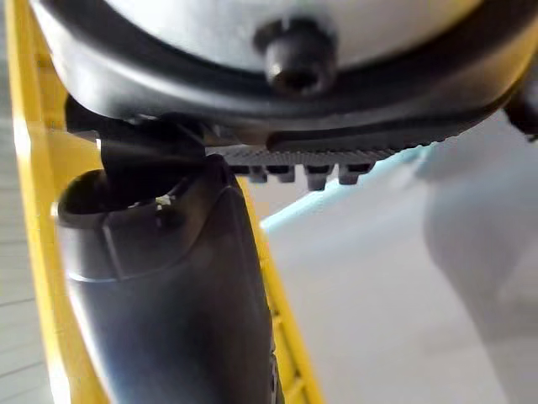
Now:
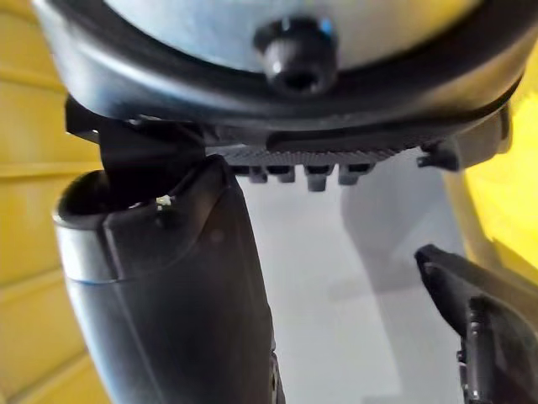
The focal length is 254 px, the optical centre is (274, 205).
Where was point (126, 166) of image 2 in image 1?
on the gripper
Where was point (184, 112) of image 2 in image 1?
on the gripper
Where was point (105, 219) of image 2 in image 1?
on the gripper
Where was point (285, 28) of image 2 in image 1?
moved
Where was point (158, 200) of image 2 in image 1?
on the gripper
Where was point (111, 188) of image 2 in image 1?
on the gripper
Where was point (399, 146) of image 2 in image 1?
on the gripper
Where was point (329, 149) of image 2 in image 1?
on the gripper
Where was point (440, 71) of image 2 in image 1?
on the gripper
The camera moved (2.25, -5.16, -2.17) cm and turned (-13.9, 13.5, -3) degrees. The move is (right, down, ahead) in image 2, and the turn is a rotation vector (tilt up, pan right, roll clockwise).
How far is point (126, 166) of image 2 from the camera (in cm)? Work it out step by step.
Match in image 1: it moves with the camera, so can't triangulate
Estimated depth ~ 6.3 cm
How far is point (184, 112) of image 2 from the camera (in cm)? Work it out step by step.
Match in image 1: it moves with the camera, so can't triangulate
Estimated depth ~ 5.6 cm
